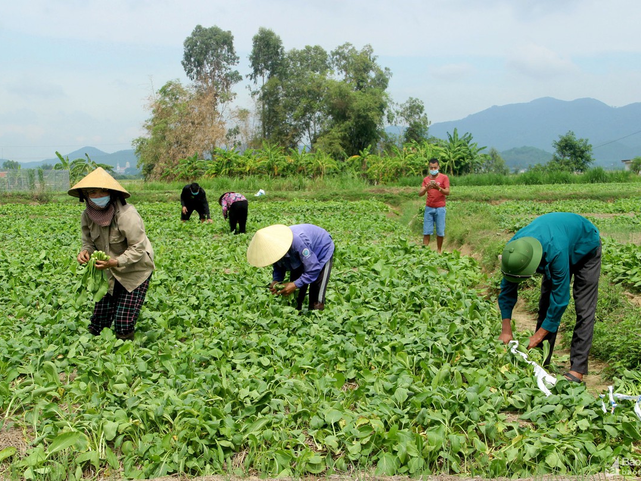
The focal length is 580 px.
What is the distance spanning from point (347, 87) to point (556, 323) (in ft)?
126

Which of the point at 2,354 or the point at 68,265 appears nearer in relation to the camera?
the point at 2,354

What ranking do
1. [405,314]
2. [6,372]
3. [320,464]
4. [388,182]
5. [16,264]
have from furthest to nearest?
[388,182] → [16,264] → [405,314] → [6,372] → [320,464]

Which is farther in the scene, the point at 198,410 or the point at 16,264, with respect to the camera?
the point at 16,264

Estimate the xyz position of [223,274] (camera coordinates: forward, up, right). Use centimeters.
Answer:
(800, -47, -134)

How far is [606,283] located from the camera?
718 cm

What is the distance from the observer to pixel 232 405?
4018 millimetres

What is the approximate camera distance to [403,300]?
654 cm

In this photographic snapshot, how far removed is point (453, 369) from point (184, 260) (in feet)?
18.3

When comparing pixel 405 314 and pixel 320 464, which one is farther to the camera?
pixel 405 314

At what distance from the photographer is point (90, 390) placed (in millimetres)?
4182

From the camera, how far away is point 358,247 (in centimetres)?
949

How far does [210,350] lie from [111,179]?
1715mm

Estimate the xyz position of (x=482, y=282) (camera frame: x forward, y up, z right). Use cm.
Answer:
(808, -58, 225)

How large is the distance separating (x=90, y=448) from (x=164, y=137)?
40091 mm

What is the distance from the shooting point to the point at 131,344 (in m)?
4.94

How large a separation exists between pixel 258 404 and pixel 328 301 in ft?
8.58

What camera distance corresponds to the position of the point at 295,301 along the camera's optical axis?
6.46 m

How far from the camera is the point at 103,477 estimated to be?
3.40 meters

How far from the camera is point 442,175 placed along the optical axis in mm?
10663

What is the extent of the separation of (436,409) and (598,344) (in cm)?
268

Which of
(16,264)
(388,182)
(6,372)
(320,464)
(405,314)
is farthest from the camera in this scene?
(388,182)

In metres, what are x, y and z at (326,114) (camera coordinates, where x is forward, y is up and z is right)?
(42.96, 9.32, 0.46)
